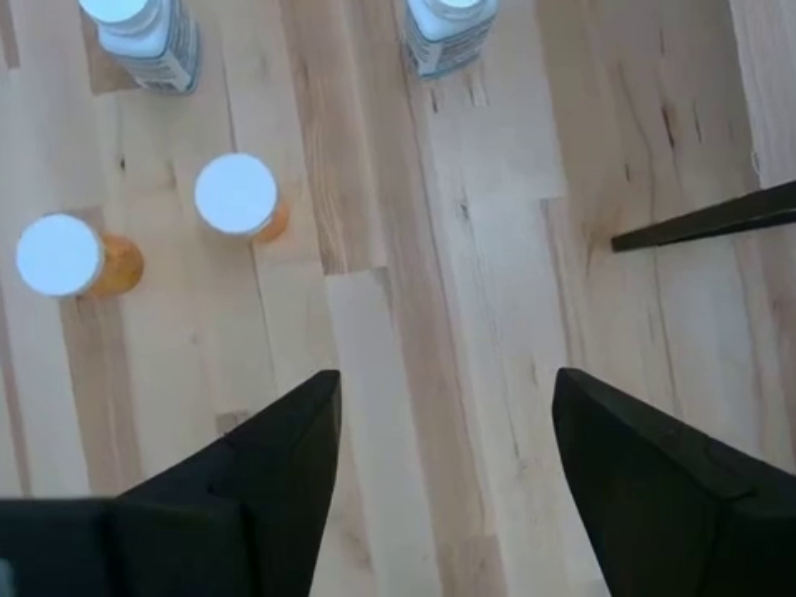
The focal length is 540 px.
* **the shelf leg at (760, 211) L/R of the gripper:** Right
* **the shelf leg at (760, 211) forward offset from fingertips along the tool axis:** 133 mm
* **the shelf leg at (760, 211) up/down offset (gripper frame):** Up by 12 mm
